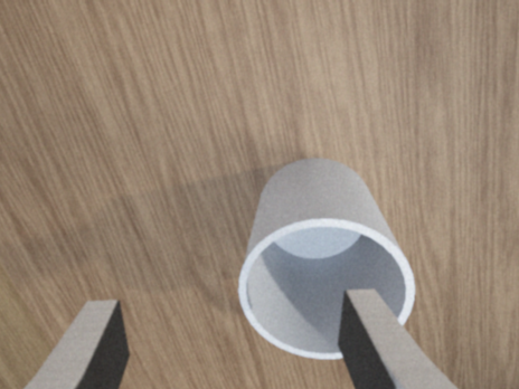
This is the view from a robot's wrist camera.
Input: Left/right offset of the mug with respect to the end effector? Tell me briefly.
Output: 57 millimeters right, approximately.
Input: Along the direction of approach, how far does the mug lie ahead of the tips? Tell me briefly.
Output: Around 103 millimeters forward.
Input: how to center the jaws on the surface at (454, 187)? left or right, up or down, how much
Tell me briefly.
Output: 130 millimeters right and 10 millimeters up.
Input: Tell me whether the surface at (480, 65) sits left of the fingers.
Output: No.
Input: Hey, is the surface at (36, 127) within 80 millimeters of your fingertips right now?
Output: No.
